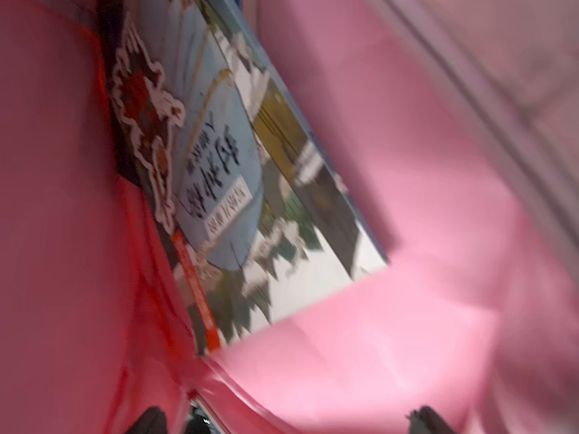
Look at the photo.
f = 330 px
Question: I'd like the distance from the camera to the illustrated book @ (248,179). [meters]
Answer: ~0.169 m.

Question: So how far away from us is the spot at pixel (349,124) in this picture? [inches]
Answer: ~5.2 in.

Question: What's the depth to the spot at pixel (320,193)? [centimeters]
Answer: ~13.5 cm.

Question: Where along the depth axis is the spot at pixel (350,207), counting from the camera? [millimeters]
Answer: ~127 mm.

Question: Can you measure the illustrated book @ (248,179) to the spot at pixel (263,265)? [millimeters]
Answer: ~44 mm.

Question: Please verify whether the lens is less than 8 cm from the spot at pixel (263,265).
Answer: No.

